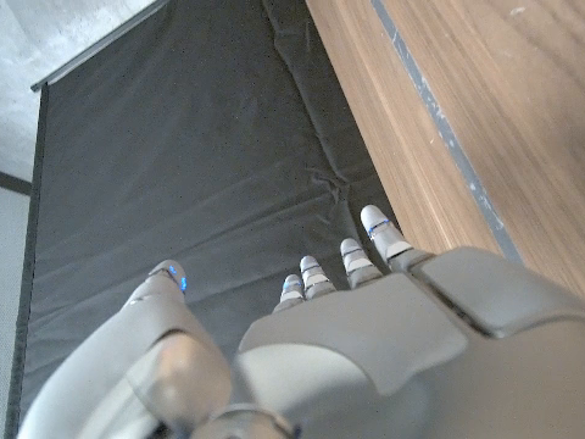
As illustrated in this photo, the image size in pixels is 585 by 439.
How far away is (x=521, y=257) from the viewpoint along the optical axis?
0.657 ft

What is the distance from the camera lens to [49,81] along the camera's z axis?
88.7 cm

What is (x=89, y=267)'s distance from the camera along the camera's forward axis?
59.6 cm

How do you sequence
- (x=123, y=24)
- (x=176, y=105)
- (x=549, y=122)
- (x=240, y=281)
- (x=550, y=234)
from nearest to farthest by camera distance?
(x=549, y=122)
(x=550, y=234)
(x=240, y=281)
(x=176, y=105)
(x=123, y=24)

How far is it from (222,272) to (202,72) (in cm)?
48.7

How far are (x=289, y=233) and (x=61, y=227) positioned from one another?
0.59 meters

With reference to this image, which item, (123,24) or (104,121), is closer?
(104,121)

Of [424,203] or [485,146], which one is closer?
[485,146]

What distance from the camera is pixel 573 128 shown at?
0.14 metres

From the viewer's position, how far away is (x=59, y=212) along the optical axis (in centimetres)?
67.5

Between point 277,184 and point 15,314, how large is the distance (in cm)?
131.8

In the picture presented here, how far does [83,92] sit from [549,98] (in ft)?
3.47

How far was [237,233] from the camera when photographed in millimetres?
534

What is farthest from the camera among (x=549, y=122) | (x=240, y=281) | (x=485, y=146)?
(x=240, y=281)

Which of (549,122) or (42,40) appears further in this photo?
(42,40)

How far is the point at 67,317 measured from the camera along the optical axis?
568mm

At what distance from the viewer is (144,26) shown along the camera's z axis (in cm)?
83.0

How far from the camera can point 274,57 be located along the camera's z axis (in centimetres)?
65.1

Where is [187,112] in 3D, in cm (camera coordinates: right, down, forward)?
(-26.2, -24.2, 66.9)

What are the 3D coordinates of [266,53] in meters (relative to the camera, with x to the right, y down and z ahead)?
(-0.065, -0.369, 0.664)

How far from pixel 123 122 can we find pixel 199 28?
0.32 meters

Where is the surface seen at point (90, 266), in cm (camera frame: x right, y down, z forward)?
(-45.8, 9.8, 59.6)

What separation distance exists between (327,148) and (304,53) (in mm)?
242
